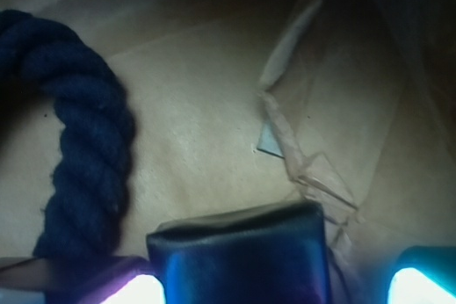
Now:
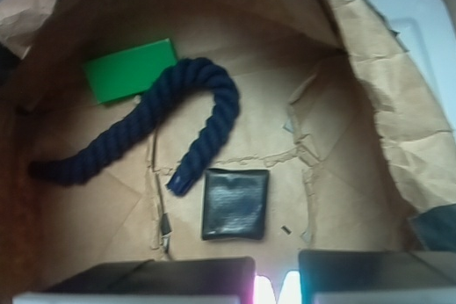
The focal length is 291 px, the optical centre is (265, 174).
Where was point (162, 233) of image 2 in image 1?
out of view
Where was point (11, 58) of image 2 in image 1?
out of view
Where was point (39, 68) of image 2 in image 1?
out of view
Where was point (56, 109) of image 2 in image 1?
out of view
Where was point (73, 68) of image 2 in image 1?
out of view
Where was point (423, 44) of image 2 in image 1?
out of view
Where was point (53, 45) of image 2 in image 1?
out of view
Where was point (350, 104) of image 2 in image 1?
[385, 71]
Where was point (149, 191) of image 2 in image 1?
out of view
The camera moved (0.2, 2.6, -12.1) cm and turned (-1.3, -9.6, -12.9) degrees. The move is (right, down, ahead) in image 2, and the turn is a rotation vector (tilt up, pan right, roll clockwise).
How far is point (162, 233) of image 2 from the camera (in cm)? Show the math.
Match in image 1: out of view, so can't triangulate
Depth by eye ≈ 20.1 cm
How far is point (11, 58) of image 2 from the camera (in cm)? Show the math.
Match in image 1: out of view, so can't triangulate
Depth by eye ≈ 12.8 cm
